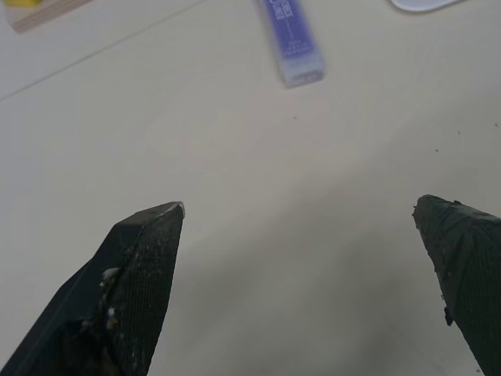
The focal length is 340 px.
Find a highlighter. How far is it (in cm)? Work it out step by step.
Location: (288, 29)
Endpoints: (270, 31), (305, 20)
Size in the image = √((305 − 270)² + (31 − 20)²) = 37 px
Physical size ≈ 2.2 cm
Depth = focal length × physical size ÷ size in the image = 340 × 2.2 ÷ 37 = 20.2 cm
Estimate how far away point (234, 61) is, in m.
0.227
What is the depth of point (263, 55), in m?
0.225
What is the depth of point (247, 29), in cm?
23.8
